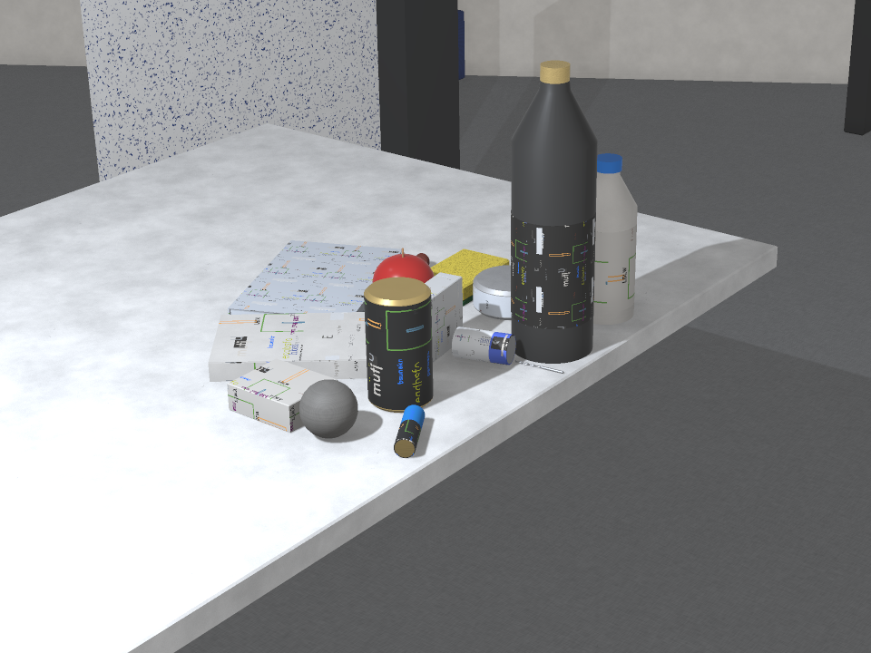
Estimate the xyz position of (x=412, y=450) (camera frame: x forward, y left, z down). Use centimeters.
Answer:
(154.2, 2.2, 11.6)

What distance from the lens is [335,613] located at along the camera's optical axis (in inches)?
95.80

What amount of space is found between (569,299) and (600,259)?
0.104 meters

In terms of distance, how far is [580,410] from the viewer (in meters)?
3.014

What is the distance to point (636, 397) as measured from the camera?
305.6 centimetres

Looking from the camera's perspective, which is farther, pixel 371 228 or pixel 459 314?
pixel 371 228

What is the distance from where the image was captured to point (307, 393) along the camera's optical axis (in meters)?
1.567

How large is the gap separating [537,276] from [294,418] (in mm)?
296

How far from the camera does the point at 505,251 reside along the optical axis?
201.9 centimetres

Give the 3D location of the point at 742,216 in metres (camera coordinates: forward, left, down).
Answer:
(3.913, -0.733, -0.263)

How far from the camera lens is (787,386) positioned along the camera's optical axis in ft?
10.123

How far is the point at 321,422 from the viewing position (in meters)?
1.554

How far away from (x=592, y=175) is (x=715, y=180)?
8.368 ft

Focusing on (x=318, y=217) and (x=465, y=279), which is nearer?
(x=465, y=279)

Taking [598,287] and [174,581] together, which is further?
[598,287]

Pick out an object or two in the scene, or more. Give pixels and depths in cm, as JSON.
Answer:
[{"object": "bottle", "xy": [553, 224], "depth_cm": 166.2}, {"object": "book", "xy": [290, 343], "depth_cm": 173.4}]

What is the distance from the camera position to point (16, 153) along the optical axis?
4.453 m

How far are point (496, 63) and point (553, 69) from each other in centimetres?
346.8
